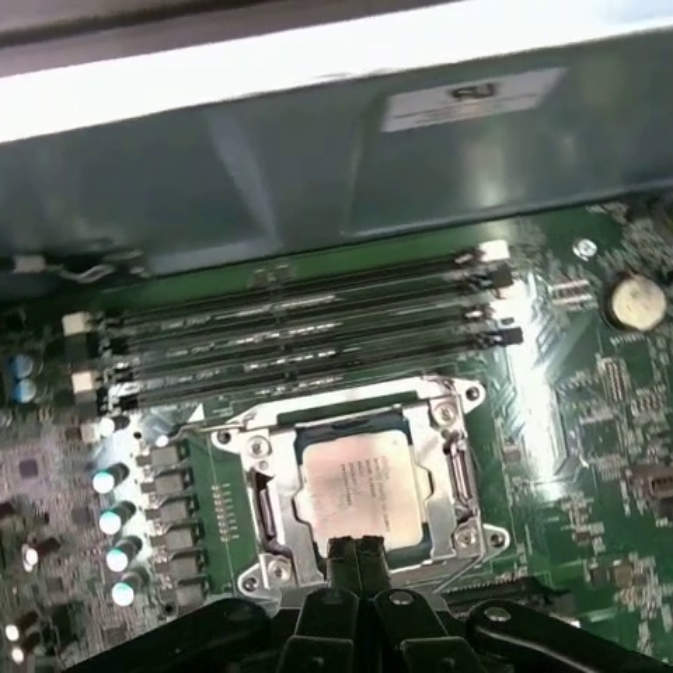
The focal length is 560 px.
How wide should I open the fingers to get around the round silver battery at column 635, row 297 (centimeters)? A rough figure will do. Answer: 2 centimeters
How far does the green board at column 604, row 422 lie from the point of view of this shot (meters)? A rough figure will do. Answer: 0.21 meters
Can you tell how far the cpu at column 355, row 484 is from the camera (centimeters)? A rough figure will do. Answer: 20 centimeters
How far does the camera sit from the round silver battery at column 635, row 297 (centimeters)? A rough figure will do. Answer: 21 centimeters
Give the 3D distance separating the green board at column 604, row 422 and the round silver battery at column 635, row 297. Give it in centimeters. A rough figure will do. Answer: 5 centimeters
